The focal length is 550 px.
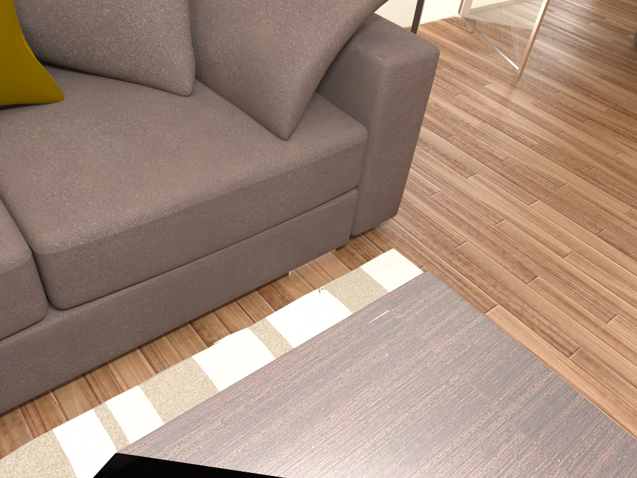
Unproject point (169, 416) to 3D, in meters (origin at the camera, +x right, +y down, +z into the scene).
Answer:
(-0.41, 0.49, 1.52)

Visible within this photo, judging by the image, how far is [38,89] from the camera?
5.02 feet

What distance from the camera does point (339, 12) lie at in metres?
1.51

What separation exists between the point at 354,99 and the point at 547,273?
1.03 m

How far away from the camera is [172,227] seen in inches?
55.3

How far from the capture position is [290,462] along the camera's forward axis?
0.89 metres

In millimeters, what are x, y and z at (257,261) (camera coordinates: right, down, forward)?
(-194, 70, 1743)

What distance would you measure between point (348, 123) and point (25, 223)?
95 centimetres

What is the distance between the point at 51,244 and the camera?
122 centimetres

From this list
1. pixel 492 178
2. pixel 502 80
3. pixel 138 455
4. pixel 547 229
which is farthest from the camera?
pixel 502 80

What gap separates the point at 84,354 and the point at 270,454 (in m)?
0.81

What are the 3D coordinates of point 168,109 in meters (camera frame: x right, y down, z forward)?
(-0.44, -0.38, 1.60)

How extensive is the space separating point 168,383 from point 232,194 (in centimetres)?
58

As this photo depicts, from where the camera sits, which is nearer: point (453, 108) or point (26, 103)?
point (26, 103)

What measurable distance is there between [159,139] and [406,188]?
4.10 feet

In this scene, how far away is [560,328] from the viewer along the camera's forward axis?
1926 mm

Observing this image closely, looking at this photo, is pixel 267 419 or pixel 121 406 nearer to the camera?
pixel 267 419

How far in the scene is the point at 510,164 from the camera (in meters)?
2.69

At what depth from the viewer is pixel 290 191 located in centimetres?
163

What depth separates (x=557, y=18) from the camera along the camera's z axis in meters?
4.39

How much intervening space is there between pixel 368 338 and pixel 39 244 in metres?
0.75

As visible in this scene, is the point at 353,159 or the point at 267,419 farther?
the point at 353,159

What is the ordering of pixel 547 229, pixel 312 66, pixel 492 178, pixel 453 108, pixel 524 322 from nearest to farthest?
pixel 312 66
pixel 524 322
pixel 547 229
pixel 492 178
pixel 453 108
